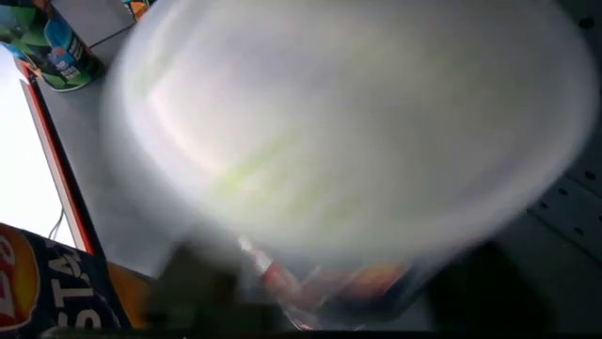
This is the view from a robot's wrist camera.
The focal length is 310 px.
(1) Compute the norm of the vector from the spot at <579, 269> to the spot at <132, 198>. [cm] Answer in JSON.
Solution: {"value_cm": 35.3}
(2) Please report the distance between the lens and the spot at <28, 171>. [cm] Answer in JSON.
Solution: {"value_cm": 33.0}
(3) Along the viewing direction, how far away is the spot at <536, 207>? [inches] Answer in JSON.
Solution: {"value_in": 8.9}
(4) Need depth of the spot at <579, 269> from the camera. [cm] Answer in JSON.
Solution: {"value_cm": 20.9}
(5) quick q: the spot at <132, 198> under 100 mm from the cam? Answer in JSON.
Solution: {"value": false}
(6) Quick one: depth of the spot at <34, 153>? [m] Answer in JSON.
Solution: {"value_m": 0.340}
